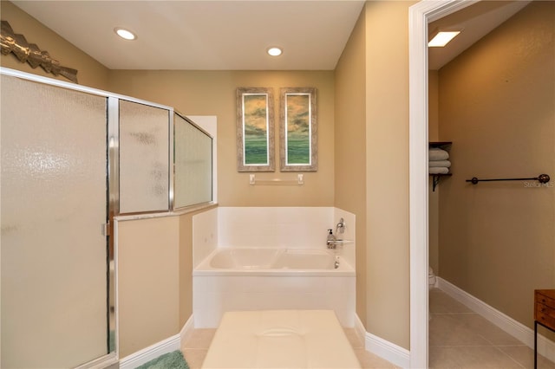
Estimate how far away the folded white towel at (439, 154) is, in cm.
233.6
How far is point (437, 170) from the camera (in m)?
2.322
